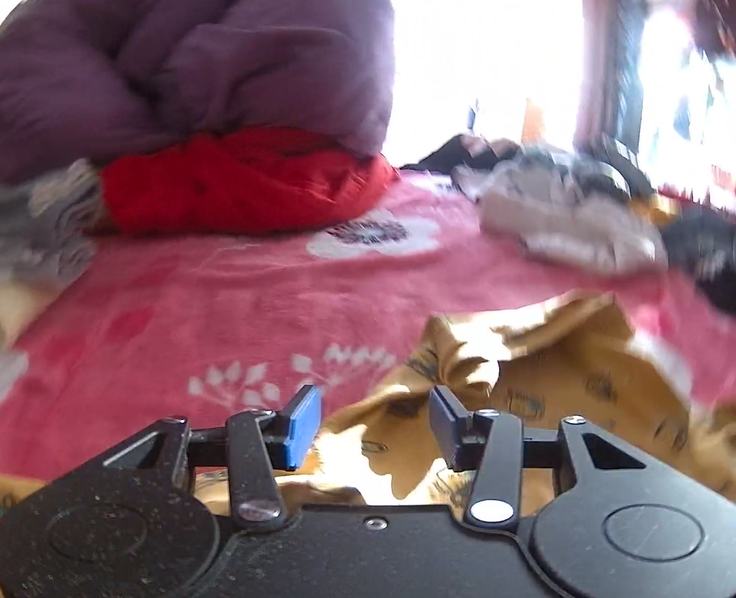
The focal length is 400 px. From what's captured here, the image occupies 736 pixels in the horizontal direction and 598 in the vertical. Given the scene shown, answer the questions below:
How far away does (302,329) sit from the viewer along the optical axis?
324 mm

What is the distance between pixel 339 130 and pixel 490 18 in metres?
3.21

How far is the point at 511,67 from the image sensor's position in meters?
2.85

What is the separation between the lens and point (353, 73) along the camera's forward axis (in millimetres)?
509

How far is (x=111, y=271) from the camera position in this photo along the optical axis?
38.0cm

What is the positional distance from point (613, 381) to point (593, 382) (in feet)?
0.06

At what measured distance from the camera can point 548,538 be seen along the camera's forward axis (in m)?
0.05

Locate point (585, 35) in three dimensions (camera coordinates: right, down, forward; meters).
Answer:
(1.271, -1.565, 1.681)

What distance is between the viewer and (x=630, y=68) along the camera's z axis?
160.0 cm

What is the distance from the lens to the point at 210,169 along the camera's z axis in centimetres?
49.7

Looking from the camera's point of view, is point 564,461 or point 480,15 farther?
point 480,15

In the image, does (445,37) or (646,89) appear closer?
(646,89)

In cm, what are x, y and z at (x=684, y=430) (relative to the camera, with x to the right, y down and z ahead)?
(23.4, 9.7, 21.0)

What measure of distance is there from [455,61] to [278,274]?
3.33m

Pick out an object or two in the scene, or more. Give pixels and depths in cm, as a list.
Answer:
- pink flowered blanket (215, 301): 34.8 cm
- mustard-yellow printed garment (549, 364): 28.5 cm

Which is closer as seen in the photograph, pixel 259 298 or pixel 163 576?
pixel 163 576

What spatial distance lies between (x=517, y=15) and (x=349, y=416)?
3.70 metres

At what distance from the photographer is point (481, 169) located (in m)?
1.02
